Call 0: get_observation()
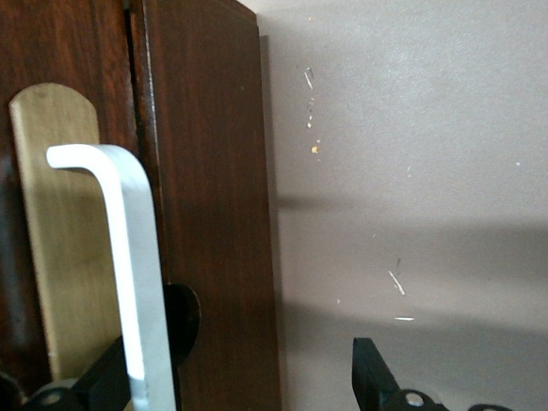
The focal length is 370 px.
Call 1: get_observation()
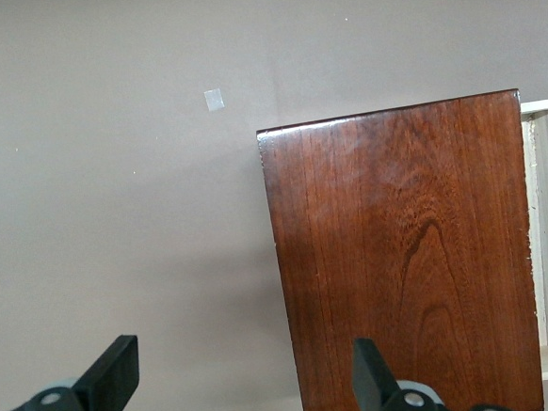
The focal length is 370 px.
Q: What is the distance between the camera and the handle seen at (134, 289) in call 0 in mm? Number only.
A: 115
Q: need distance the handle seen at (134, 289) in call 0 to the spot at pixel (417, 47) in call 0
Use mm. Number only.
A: 192
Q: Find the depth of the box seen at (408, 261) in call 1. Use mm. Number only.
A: 366
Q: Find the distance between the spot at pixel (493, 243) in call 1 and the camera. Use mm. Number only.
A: 365
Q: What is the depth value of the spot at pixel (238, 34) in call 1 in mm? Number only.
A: 538
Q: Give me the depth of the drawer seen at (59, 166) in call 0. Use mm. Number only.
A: 119
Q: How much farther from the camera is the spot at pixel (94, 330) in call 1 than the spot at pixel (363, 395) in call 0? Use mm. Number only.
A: 458
